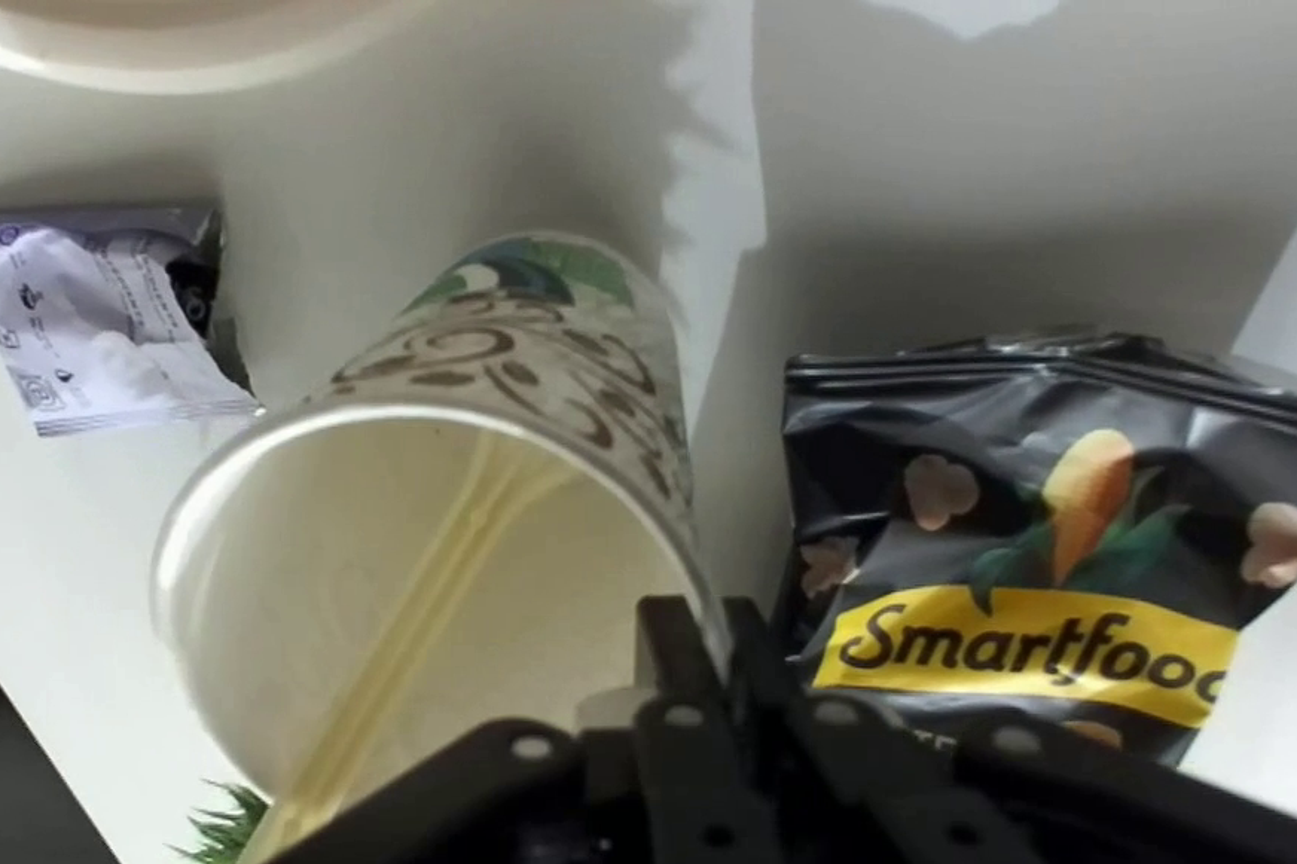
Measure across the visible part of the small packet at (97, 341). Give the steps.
Physical span ≈ 5.6 cm
Opposite edges: (82, 209), (107, 428)
Span in the image = sqrt((107 - 82)^2 + (428 - 209)^2) = 220 px
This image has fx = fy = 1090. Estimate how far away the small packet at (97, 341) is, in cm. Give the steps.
Depth = focal length * physical span / span in the image = 1090 * 5.6 / 220 = 27.7 cm
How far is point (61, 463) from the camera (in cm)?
29.9
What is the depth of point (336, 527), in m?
0.190
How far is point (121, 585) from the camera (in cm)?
32.1
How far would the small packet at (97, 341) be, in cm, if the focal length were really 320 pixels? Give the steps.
Depth = focal length * physical span / span in the image = 320 * 5.6 / 220 = 8.1 cm
